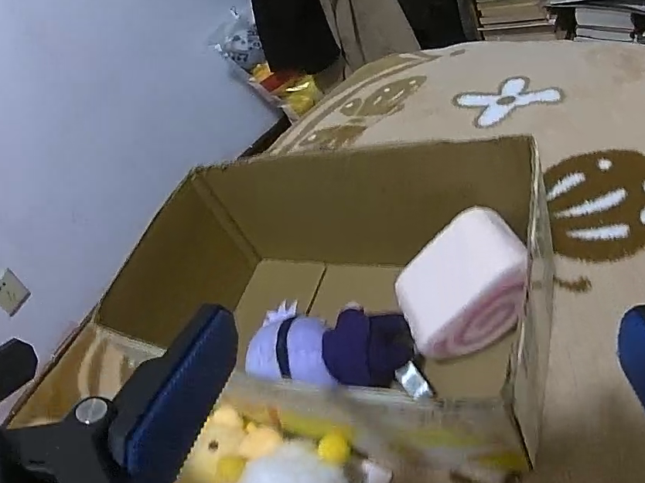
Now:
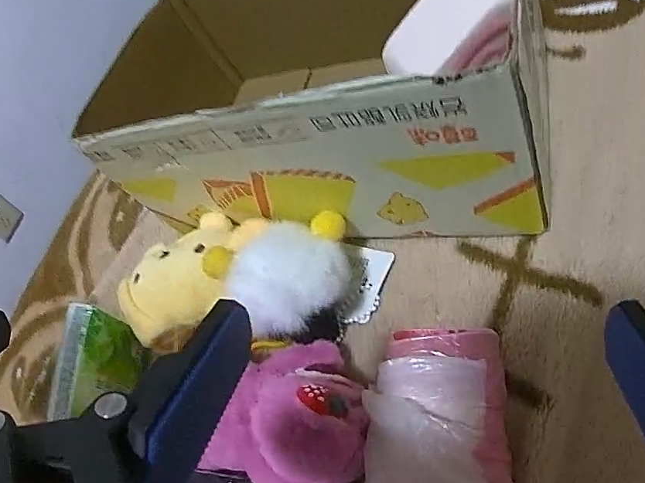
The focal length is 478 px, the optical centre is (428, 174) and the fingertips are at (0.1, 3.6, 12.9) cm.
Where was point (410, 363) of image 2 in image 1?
out of view
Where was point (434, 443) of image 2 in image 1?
out of view
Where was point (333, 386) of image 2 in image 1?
out of view
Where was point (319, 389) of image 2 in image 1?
out of view
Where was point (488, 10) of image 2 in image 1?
[500, 272]
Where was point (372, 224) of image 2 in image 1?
[374, 451]
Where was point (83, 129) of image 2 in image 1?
[104, 319]
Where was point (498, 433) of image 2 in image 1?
out of view
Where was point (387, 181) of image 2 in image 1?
[389, 435]
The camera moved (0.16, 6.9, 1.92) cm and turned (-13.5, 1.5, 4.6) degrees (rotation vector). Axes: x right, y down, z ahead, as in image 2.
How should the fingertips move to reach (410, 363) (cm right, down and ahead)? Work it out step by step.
Same point in image 1: out of view, so can't triangulate
Estimated depth ≈ 17.6 cm
Right of the camera ≈ -0.7 cm
Down from the camera ≈ 7.4 cm
From the fingertips = (right, down, depth) - fingertips = (-0.7, 7.4, 17.6) - (0.1, 3.6, 12.9) = (-0.8, 3.8, 4.7) cm
Would the fingertips close on that exact spot? no
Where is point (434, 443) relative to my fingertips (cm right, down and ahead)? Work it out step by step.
Same point in image 1: out of view, so can't triangulate
Estimated depth ≈ 15.1 cm
Right of the camera ≈ 0.2 cm
Down from the camera ≈ 9.6 cm
From the fingertips = (right, down, depth) - fingertips = (0.2, 9.6, 15.1) - (0.1, 3.6, 12.9) = (0.1, 6.0, 2.2) cm
Would the fingertips close on that exact spot? no
